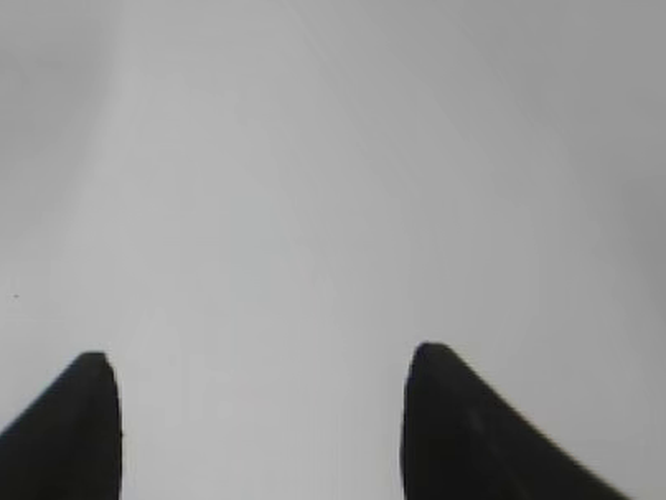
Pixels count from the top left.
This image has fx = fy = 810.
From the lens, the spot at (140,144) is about 0.447 meters away.
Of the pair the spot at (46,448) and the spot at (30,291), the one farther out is the spot at (30,291).
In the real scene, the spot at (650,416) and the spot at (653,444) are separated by 0.013 meters, point to point.
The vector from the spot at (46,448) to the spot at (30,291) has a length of 0.325 meters.
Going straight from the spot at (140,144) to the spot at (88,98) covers 0.049 meters.
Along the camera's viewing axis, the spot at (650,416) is 0.377 meters out.
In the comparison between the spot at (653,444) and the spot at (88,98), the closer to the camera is the spot at (653,444).
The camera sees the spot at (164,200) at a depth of 0.427 meters.
